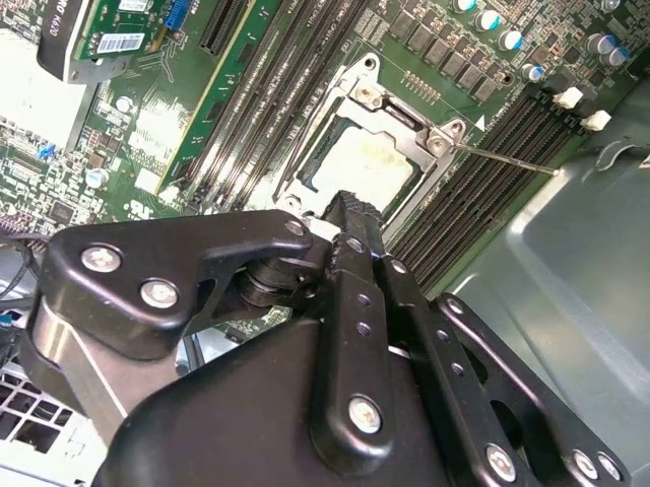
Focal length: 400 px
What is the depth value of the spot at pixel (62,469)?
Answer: Looks like 21.5cm.
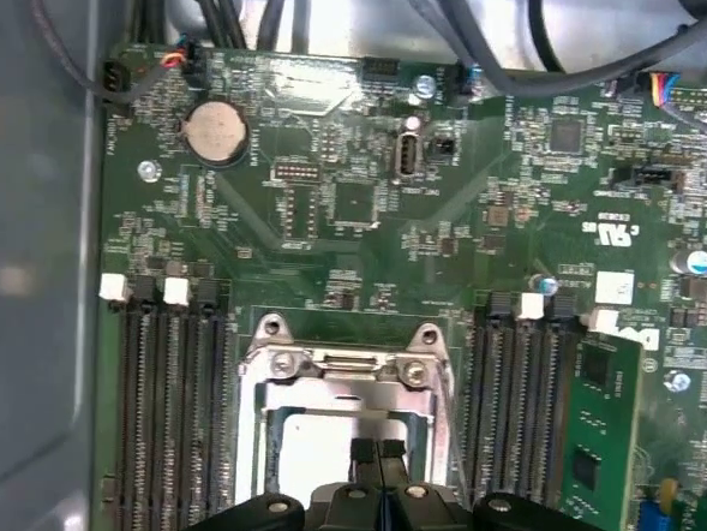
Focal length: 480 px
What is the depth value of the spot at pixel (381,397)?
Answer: Looks like 16.4cm.
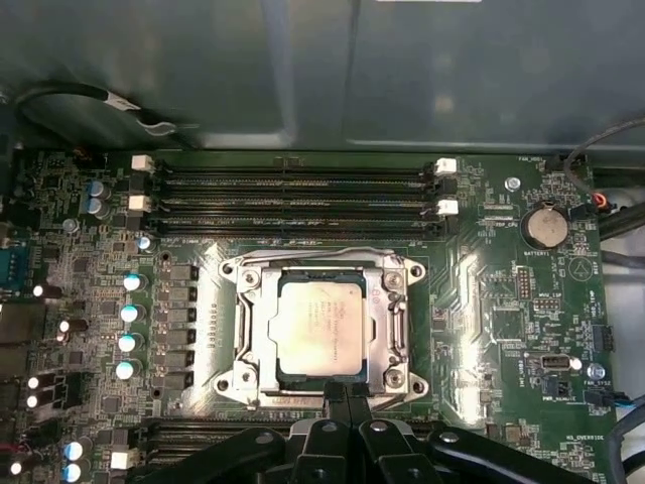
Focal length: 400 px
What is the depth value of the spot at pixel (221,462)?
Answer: Looks like 9.3cm.
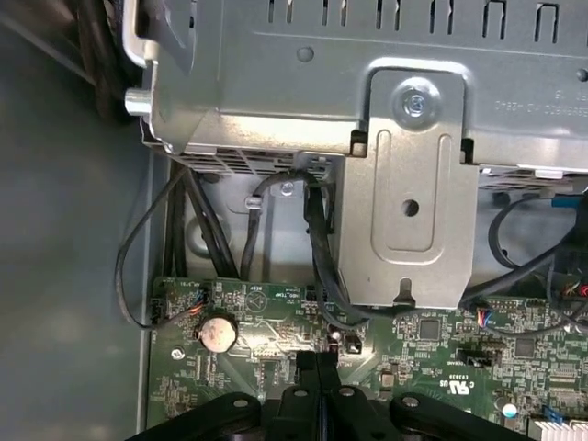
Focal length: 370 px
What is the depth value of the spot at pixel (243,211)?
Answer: Looks like 22.7cm.
